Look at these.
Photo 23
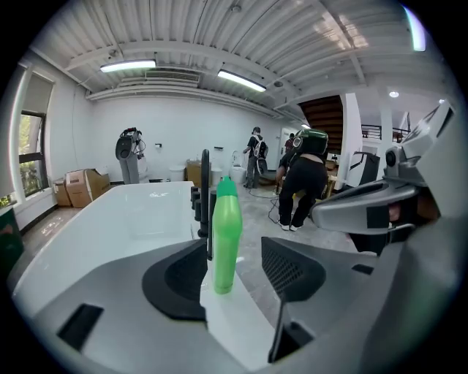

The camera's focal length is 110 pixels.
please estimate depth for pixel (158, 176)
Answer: The distance from the camera to pixel (158, 176) is 2.78 metres.
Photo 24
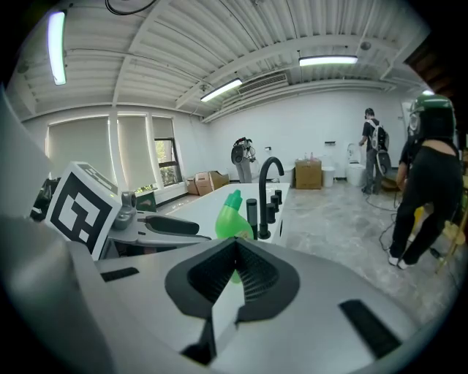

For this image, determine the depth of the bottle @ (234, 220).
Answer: The camera is separated from the bottle @ (234, 220) by 0.19 metres.
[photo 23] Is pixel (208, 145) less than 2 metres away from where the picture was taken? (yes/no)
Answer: No.
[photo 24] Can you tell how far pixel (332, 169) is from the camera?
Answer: Relative to the camera, pixel (332, 169) sits at a depth of 1.95 metres.
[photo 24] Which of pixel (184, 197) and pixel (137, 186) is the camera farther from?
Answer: Of pixel (184, 197) and pixel (137, 186), the more remote from the camera is pixel (184, 197).
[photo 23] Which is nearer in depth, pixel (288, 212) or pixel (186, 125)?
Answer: Of the two, pixel (288, 212) and pixel (186, 125), the one nearest the camera is pixel (288, 212).
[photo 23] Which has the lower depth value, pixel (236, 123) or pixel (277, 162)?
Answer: Between pixel (236, 123) and pixel (277, 162), the one more in the foreground is pixel (236, 123).
